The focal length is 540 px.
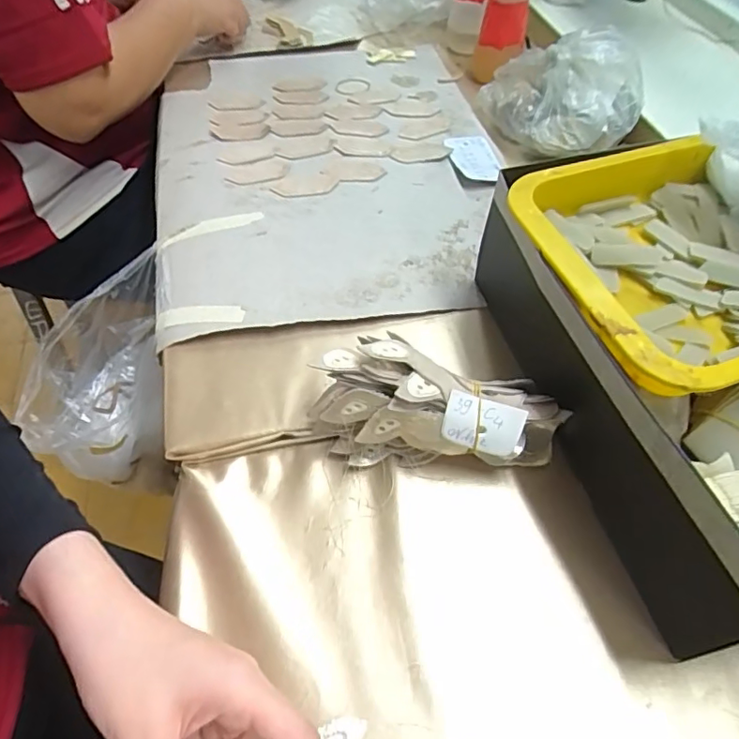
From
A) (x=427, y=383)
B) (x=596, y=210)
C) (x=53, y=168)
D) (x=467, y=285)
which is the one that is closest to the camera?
(x=427, y=383)

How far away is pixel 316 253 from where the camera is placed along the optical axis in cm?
51.1

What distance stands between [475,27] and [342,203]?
33.9 cm

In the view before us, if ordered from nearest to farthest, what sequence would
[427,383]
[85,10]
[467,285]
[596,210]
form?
1. [427,383]
2. [596,210]
3. [467,285]
4. [85,10]

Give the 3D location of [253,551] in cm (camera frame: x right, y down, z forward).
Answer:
(-7.6, 12.0, 35.4)

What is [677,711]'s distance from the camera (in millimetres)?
300

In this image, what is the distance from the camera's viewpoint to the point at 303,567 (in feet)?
1.150

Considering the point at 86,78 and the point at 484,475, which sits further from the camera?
the point at 86,78

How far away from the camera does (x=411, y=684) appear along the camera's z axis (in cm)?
31.0

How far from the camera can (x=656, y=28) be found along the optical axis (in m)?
0.733

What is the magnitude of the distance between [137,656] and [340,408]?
0.183m

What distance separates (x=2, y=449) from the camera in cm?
32.3

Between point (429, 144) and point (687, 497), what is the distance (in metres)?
0.483

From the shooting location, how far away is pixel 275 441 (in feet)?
1.318

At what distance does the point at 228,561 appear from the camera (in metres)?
0.351

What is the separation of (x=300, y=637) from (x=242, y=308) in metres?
0.262

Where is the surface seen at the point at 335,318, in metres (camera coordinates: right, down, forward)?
(-0.029, -0.044, 0.460)

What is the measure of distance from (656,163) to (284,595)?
1.340 ft

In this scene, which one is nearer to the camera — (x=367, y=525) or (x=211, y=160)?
(x=367, y=525)

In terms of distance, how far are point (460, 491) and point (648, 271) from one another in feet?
0.657

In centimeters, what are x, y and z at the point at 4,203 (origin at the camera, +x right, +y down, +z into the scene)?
(-44.4, -20.2, 65.6)

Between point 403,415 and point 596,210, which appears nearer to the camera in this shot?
point 403,415

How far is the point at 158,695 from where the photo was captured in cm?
23.5
